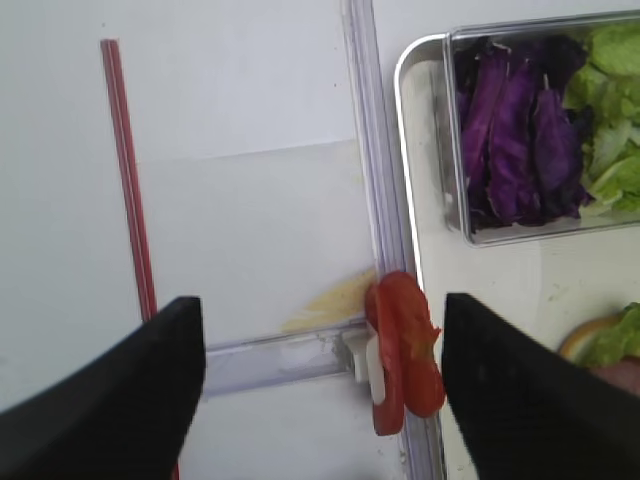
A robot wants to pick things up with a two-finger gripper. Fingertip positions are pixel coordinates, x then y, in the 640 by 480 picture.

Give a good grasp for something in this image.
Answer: [[333, 358], [439, 334]]

